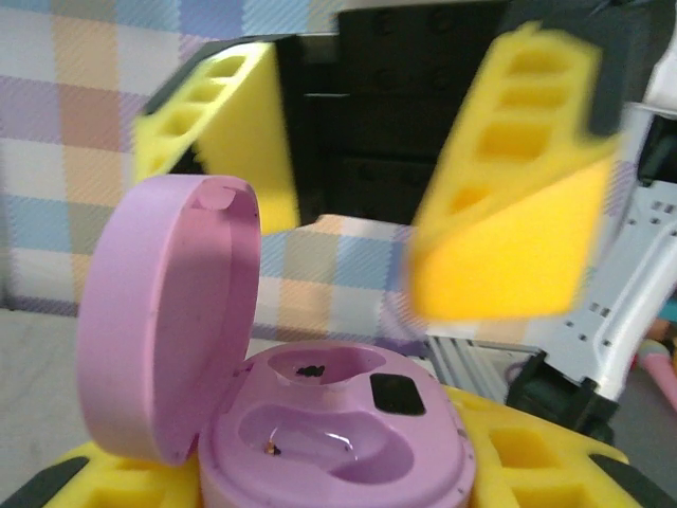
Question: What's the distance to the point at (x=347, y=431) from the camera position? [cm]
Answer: Around 6.3 cm.

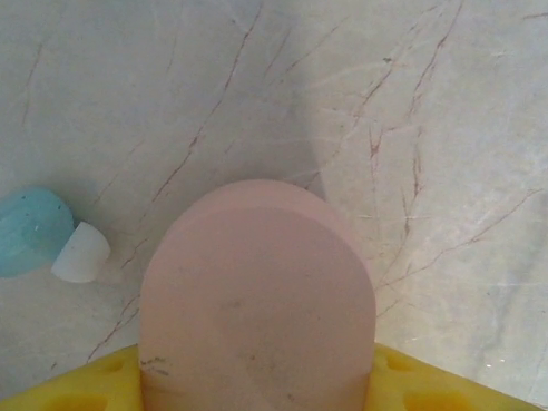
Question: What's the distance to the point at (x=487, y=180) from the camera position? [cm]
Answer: Around 8.9 cm.

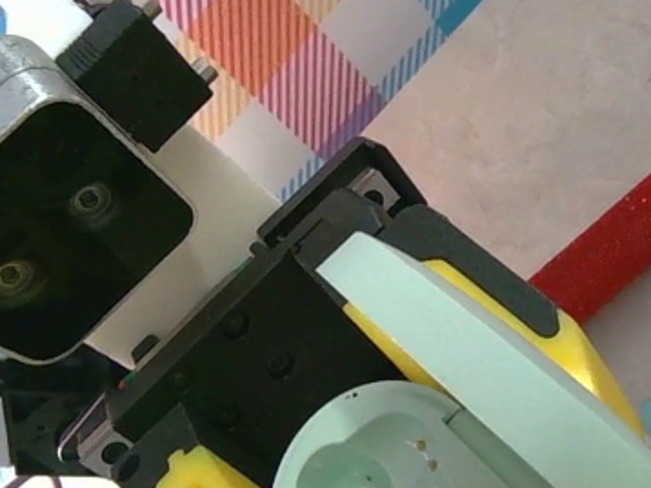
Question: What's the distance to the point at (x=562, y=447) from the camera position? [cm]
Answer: Around 7.3 cm.

